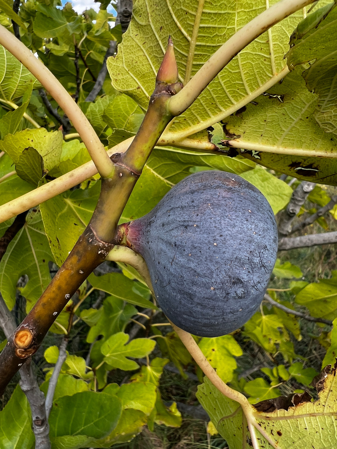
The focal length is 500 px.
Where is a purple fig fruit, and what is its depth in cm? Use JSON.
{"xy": [208, 251], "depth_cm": 13.9}
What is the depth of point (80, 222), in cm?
19.5
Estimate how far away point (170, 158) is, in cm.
19.7
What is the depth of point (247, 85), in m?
0.157
